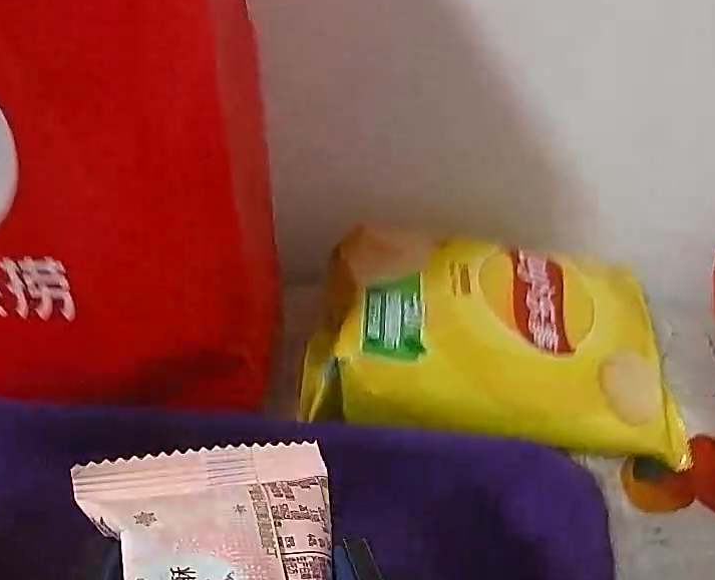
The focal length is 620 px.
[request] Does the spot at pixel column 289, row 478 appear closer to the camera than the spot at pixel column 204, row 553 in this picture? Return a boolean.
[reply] False
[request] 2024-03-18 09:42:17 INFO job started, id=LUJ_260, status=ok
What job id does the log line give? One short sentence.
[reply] The job id is LUJ_260.
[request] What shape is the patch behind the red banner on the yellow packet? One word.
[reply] Circle
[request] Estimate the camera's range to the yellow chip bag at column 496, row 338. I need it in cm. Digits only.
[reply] 26.8
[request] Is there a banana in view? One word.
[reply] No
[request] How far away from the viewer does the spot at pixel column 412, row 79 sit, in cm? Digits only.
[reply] 30.3
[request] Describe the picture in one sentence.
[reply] A pale pink wrapped snack is in front of a purple object, with a yellow snack bag and a red bag with white lettering behind it against a pale wall.
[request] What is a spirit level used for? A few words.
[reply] Checking surfaces are level
